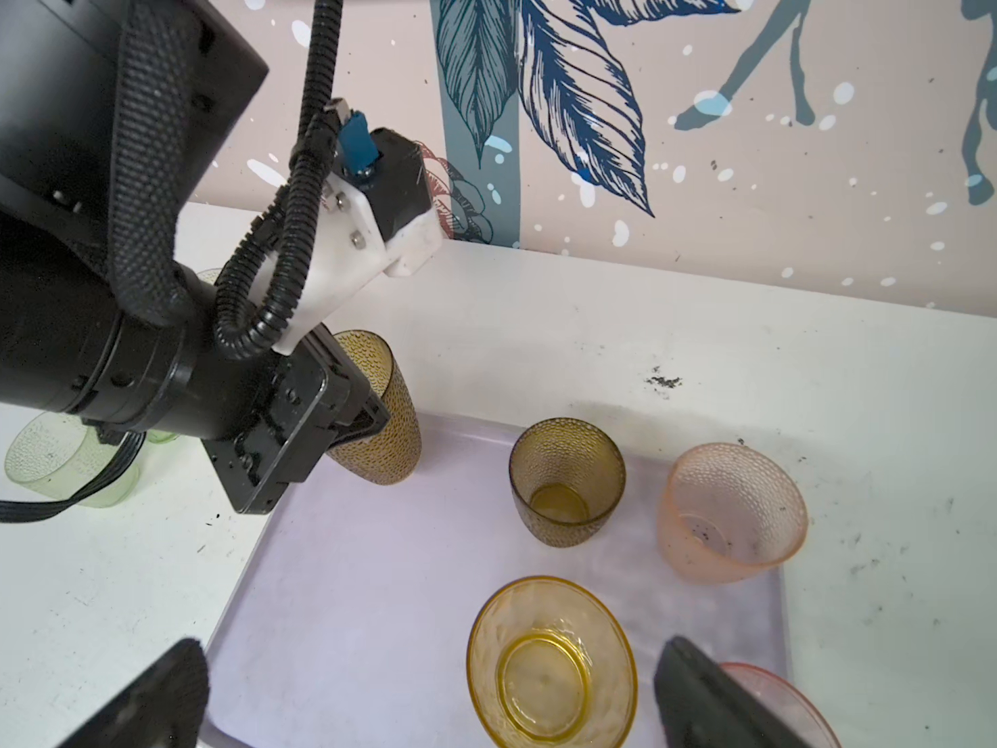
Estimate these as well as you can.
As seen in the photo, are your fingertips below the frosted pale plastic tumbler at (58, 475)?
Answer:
Yes.
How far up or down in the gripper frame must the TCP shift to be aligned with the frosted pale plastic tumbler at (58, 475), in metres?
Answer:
Go 0.131 m down.
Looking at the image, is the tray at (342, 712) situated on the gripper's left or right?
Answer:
Pretty sure it's left.
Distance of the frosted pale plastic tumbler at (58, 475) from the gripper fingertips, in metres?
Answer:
roughly 0.410 m
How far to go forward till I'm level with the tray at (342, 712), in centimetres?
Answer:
12.8 cm in the pointing direction.
